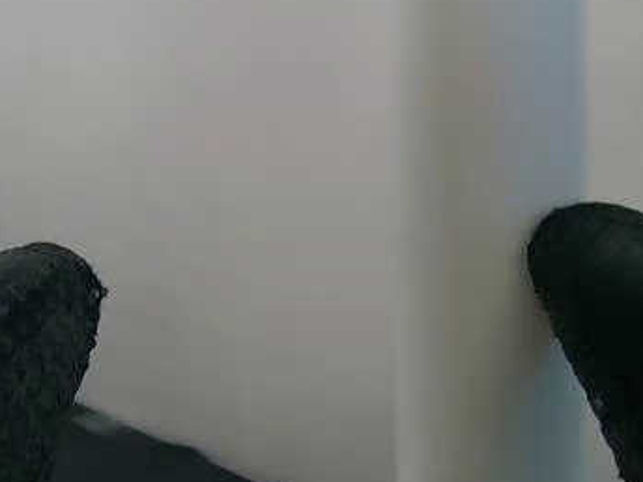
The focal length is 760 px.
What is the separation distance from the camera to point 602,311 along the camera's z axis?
8.5cm

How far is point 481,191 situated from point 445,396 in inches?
1.10

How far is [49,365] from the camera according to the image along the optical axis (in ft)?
0.26

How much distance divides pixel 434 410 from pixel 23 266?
0.188 ft

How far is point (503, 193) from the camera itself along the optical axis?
0.332ft

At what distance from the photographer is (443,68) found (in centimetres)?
10.1

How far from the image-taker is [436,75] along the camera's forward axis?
0.10 meters

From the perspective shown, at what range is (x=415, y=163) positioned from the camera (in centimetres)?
10.5

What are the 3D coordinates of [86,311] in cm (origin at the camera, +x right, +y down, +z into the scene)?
(-2.9, 0.9, 9.4)

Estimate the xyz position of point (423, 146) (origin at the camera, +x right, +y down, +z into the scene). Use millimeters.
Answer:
(14, -13, 104)

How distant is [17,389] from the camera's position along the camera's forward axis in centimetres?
7.0

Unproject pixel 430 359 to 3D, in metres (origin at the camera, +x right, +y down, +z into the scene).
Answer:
(0.015, 0.016, 0.105)

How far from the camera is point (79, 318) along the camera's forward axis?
90mm

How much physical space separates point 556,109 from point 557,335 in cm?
3.0

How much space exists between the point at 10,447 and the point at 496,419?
2.46 inches

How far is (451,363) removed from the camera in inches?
4.09

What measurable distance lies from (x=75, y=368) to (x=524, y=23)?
0.232ft
